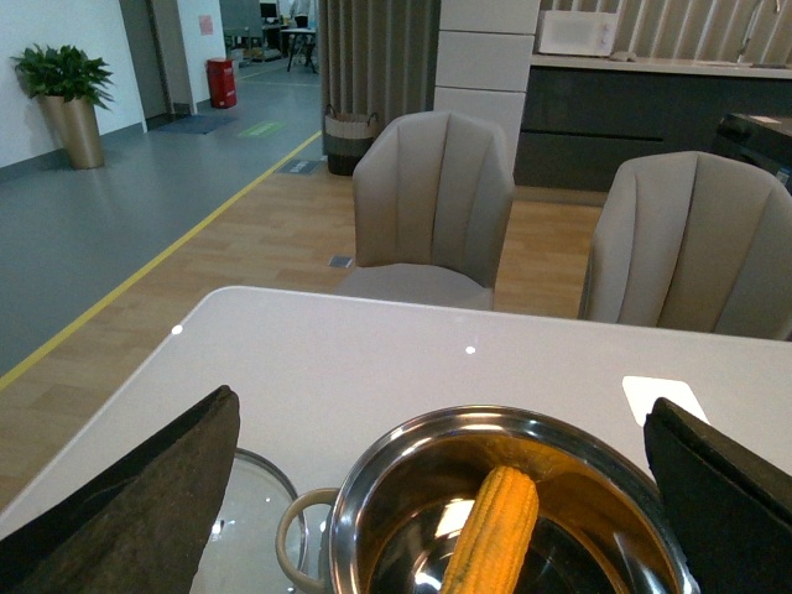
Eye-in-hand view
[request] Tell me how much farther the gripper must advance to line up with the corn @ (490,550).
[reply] It's 12.9 centimetres.
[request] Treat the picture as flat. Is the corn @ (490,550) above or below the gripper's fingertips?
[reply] The corn @ (490,550) appears below the gripper's fingertips in the picture.
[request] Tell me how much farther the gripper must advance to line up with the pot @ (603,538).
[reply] It's 15.8 centimetres.
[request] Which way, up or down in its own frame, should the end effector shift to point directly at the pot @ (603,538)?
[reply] Move down.
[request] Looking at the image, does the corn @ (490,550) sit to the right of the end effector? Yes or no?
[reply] yes
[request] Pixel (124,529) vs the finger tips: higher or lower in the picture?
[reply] Pixel (124,529) is lower in the picture.
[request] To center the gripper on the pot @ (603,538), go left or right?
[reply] Hmm, right.
